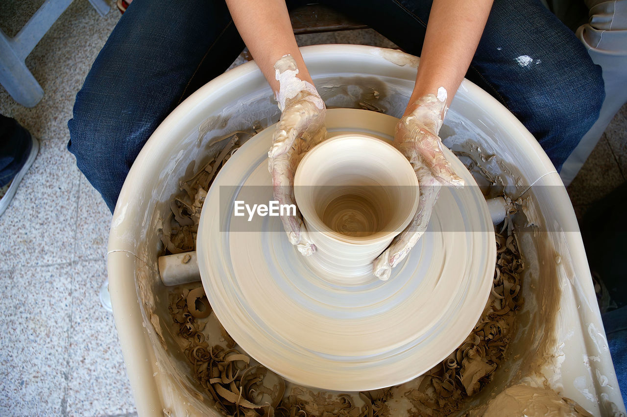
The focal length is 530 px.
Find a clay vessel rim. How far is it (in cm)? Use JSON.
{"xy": [375, 234], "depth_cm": 51.6}
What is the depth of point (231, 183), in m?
0.652
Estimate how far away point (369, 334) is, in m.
0.586
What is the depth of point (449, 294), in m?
0.603
